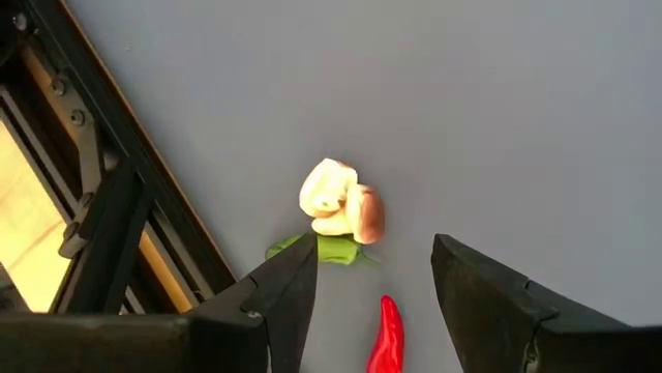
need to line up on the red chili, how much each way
Aligning the claw with the red chili in the gripper's own frame takes 18 mm to the right and 83 mm down.
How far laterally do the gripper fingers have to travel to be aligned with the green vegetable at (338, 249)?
Lining my fingers up with the green vegetable at (338, 249) takes a sideways move of 8 mm to the left.
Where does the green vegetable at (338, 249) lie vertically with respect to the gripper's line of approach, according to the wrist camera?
According to the wrist camera, the green vegetable at (338, 249) sits relative to the claw's center line at 33 mm down.
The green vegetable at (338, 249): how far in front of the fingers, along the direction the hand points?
To be level with the green vegetable at (338, 249), the gripper must still advance 57 mm.
